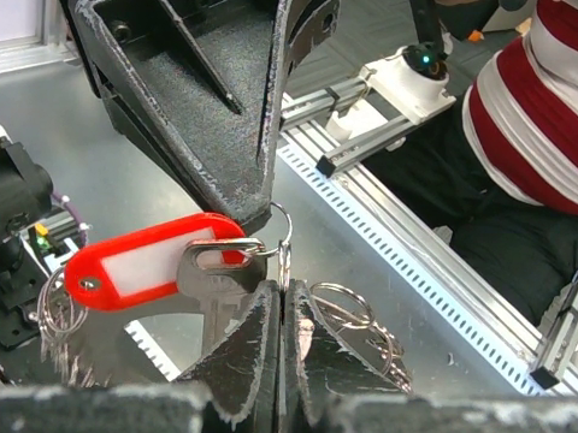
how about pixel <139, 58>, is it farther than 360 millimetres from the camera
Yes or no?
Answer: No
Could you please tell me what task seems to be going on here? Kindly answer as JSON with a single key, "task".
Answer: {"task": "handling a set of keys on a ring with a robotic gripper"}
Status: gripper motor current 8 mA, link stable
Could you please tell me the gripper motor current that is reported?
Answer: It is 8 mA.
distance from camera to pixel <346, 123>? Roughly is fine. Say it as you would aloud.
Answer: Eight hundred eighty-six millimetres
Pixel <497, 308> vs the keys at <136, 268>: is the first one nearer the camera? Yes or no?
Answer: No
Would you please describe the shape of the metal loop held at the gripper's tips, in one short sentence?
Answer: It is a thin, rounded ring.
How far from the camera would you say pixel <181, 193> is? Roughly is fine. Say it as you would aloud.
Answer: Six hundred seventy-five millimetres
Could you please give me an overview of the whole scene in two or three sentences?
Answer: A dark gripper is holding a ring with a key and a red tag that has a blank white label, above a grey metallic work surface. More metal rings and keys are visible nearby, and a metal rail with a ruler-like strip runs along the edge of the table. In the background, a person in a red and white striped top and dark trousers is beside the table.
